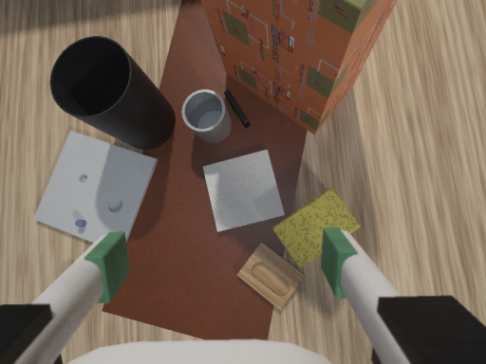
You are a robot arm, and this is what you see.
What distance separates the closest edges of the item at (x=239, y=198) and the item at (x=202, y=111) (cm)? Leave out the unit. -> 3
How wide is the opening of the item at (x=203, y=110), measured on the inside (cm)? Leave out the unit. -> 5
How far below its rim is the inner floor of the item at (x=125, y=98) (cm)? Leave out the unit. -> 14
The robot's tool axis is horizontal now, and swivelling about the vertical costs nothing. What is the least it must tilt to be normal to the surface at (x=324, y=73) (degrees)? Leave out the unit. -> 0
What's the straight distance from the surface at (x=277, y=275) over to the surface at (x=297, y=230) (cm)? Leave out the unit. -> 8
